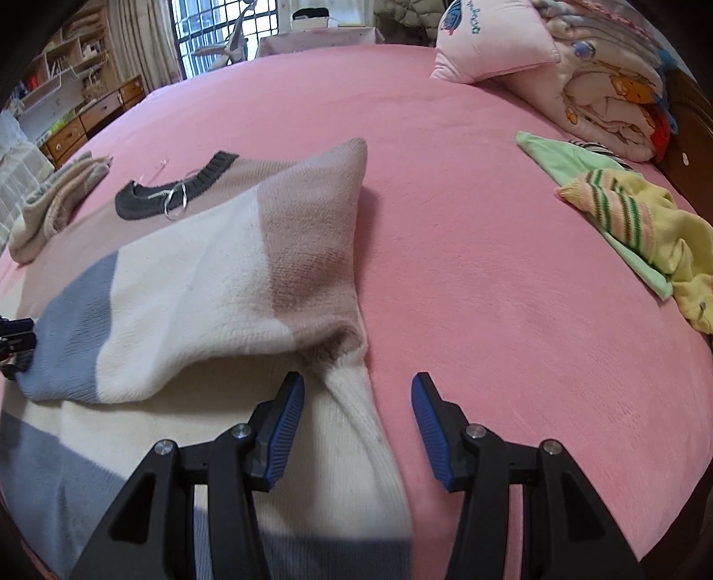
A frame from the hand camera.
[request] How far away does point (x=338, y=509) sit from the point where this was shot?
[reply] 9.3 cm
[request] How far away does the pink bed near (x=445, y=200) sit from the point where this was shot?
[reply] 21.0 cm
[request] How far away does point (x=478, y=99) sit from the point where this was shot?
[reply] 41.3 cm
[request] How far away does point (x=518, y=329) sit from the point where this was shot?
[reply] 14.8 cm
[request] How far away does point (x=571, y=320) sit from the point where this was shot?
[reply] 15.1 cm
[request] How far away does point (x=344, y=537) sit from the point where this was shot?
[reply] 8.6 cm
